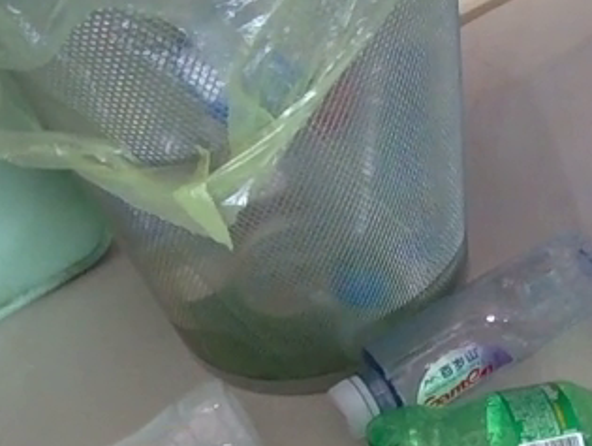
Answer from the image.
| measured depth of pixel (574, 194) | 0.535 m |
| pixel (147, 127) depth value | 0.304 m |
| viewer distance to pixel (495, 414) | 0.347 m |
